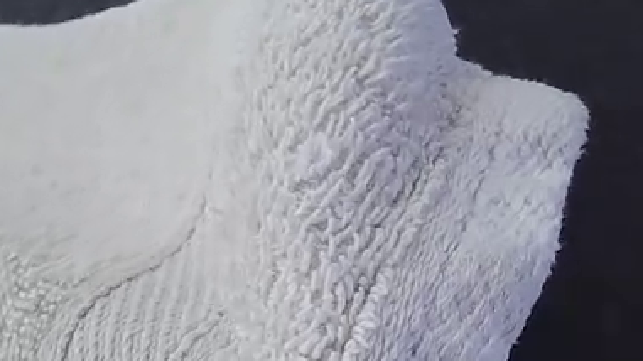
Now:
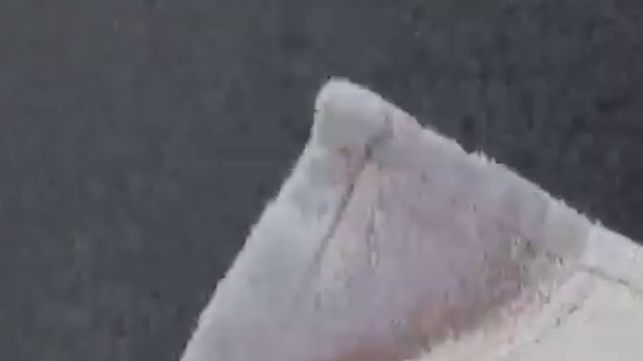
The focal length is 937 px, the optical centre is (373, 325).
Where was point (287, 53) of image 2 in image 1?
out of view
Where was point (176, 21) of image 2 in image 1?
out of view
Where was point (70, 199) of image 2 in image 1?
out of view
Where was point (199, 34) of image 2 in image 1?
out of view
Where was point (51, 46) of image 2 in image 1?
out of view
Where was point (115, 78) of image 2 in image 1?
out of view
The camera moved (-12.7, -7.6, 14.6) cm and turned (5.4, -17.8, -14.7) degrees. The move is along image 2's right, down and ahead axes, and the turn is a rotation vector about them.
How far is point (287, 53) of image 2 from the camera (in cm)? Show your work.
Match in image 1: out of view, so can't triangulate
Depth ~ 29.8 cm
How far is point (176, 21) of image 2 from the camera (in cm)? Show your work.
Match in image 1: out of view, so can't triangulate
Depth ~ 34.0 cm
